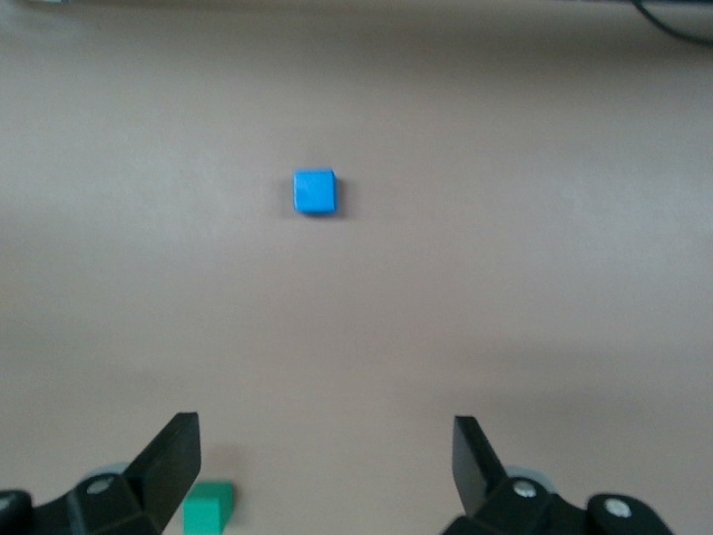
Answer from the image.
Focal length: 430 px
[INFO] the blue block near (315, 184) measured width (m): 0.049
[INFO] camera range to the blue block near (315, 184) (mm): 512
